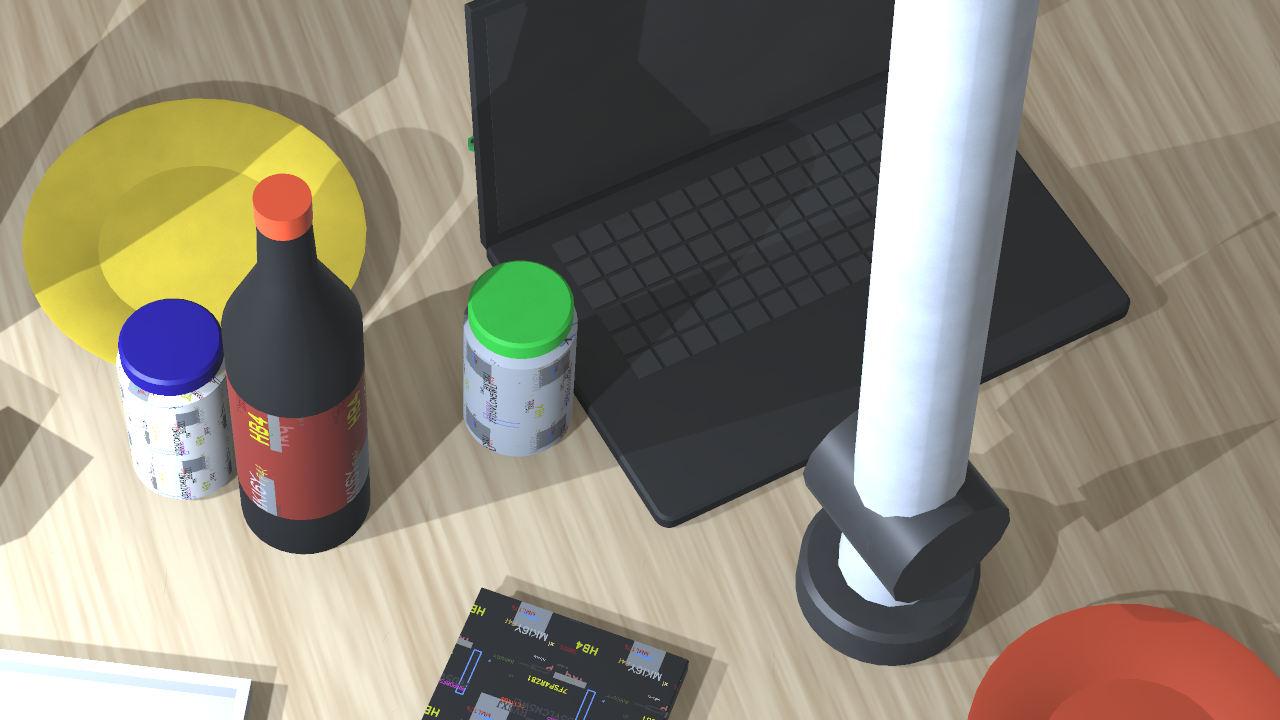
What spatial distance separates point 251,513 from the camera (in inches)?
70.49

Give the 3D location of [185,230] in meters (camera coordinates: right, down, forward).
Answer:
(-0.281, -0.080, 1.919)

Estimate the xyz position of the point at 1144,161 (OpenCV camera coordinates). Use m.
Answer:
(0.324, -0.127, 1.991)

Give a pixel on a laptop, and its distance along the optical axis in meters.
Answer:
[724,223], 1.932 meters

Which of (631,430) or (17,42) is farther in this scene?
(17,42)

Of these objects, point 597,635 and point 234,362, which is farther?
point 597,635

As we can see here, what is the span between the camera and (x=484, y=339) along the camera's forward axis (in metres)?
1.753

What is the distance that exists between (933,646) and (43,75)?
0.683 metres

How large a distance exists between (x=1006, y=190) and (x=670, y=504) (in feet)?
1.465

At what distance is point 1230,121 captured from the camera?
2.012 meters

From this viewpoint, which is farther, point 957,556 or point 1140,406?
point 1140,406

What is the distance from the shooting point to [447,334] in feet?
6.206

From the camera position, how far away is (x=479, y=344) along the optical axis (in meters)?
1.764

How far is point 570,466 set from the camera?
1845 millimetres

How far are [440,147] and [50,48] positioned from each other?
263 millimetres

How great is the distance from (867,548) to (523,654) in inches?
8.29

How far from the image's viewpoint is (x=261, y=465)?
172.9 centimetres

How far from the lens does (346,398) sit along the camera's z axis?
1687 mm
